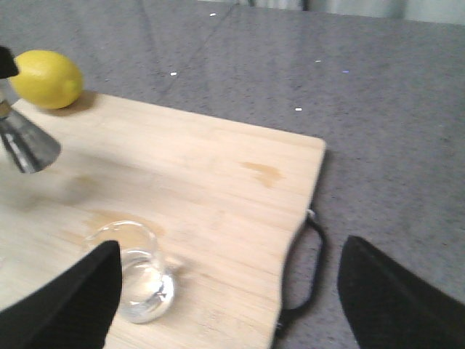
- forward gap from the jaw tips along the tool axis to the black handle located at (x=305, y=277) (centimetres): 13.3
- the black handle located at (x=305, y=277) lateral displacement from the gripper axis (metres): right: 0.056
